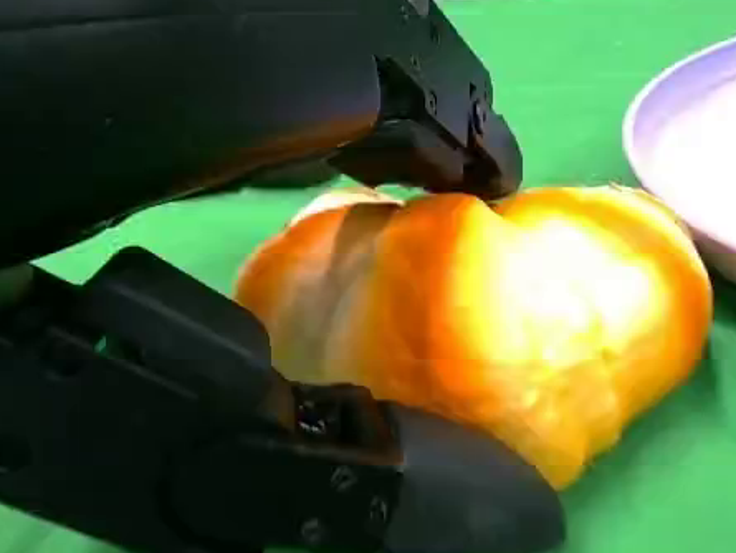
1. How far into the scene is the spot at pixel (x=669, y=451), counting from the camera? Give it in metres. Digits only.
0.123
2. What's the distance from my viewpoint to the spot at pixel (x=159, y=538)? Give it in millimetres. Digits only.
74
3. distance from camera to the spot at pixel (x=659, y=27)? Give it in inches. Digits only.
13.6
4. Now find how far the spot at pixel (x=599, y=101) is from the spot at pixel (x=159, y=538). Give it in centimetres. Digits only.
25.9
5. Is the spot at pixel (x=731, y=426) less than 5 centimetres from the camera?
no
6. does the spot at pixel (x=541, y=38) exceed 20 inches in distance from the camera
no
